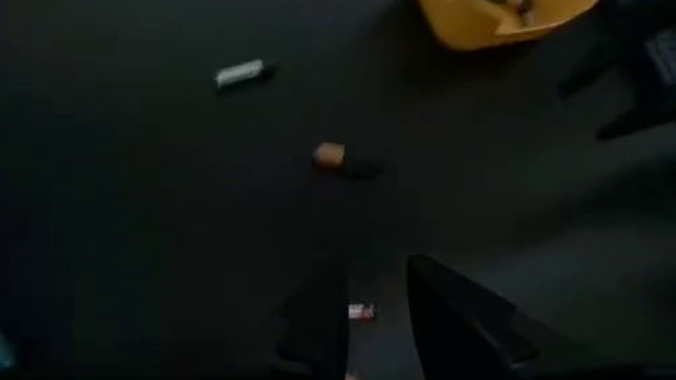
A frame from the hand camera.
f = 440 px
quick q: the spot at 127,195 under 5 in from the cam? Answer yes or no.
No

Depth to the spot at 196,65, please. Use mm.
300

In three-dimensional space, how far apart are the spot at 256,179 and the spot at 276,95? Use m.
0.066

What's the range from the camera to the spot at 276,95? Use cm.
31.4

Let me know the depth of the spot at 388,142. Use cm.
33.3

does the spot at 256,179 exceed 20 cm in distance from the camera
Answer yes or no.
Yes

